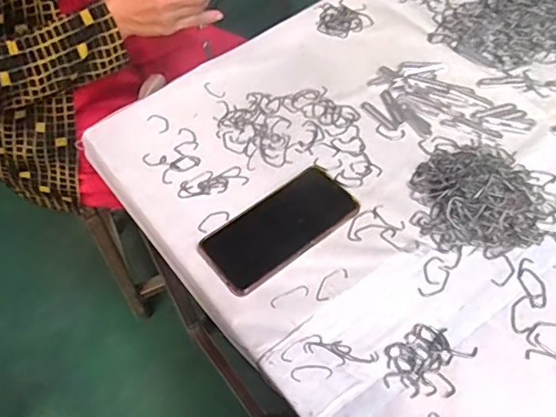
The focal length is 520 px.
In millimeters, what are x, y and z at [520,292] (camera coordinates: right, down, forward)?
(238, 83, 520)

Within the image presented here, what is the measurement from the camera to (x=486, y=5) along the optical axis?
2.524 ft

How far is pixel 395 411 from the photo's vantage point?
0.46 m

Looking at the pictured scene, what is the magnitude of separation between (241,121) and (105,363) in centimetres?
92.0

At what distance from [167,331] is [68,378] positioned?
0.26m

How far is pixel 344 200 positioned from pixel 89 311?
3.401 ft

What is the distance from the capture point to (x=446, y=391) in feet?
1.54

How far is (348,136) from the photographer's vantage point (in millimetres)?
636

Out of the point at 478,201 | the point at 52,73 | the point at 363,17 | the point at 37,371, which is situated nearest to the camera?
the point at 478,201

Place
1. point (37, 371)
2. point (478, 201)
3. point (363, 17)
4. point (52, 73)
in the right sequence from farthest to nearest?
point (37, 371) → point (363, 17) → point (52, 73) → point (478, 201)

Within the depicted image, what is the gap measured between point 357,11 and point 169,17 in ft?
0.98

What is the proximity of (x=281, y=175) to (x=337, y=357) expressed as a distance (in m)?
0.22

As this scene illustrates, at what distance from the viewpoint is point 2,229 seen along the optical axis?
1464 mm

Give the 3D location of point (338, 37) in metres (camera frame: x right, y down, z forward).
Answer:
(0.086, -0.245, 0.743)

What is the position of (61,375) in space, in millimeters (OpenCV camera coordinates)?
(-550, 426, 1293)

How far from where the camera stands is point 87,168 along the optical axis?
2.431 ft

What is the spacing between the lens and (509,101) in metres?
0.66

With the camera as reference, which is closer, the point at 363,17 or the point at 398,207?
the point at 398,207

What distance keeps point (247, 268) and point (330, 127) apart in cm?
22.1

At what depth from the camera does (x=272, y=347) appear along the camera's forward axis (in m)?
0.49

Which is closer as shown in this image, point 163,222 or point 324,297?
point 324,297

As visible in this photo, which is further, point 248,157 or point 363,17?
point 363,17

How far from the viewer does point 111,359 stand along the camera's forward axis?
1.31 metres
